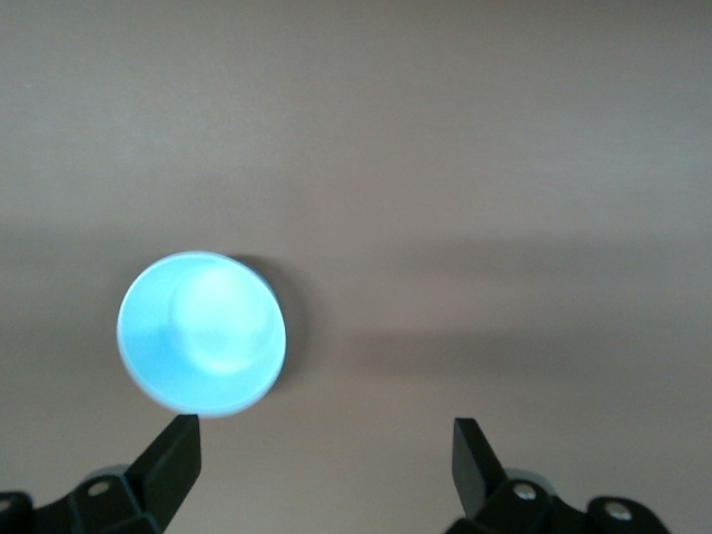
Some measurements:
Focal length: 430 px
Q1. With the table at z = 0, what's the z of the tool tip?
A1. The tips are 0.180 m up.

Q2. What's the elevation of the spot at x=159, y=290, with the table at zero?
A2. It's 0.019 m up.

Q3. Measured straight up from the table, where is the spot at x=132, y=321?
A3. Its height is 0.035 m.

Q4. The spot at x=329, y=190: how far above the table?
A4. Its height is 0.000 m.

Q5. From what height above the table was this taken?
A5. The camera is at 0.331 m.

